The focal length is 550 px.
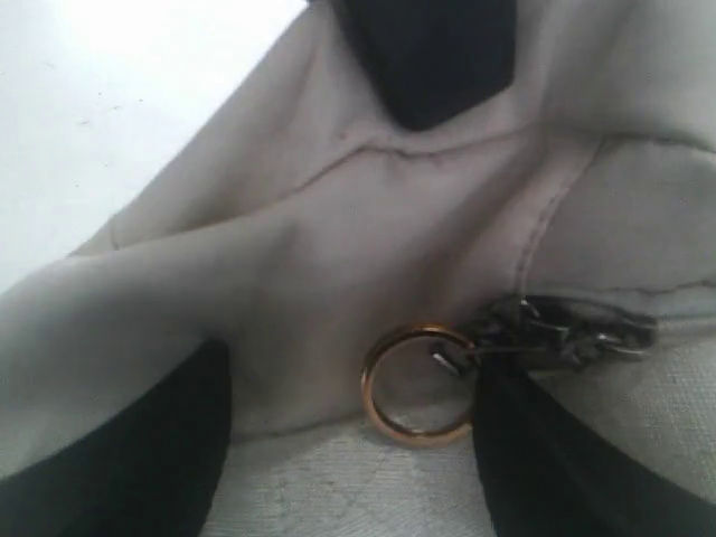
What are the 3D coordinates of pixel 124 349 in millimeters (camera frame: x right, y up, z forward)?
(-46, -21, 110)

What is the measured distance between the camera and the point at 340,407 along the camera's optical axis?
12.2 centimetres

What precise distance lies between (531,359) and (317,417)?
48 millimetres

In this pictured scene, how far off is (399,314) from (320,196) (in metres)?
0.03

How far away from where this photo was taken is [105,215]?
22.9cm

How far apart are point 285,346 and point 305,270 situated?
18mm

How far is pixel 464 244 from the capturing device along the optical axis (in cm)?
11.5

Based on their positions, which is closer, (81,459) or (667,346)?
(81,459)

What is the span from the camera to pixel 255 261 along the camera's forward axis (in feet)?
0.36

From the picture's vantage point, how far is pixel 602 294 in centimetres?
11.2

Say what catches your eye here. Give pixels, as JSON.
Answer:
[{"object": "brass ring", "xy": [414, 440]}]

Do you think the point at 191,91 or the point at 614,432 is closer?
the point at 614,432

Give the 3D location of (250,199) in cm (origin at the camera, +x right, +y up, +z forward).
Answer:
(-2.1, 0.9, 10.9)

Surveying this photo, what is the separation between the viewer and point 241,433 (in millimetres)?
122

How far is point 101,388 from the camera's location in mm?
111

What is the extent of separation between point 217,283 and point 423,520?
0.06 meters

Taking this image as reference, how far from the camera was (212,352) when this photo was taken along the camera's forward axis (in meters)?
0.11

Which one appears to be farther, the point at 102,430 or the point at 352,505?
the point at 352,505
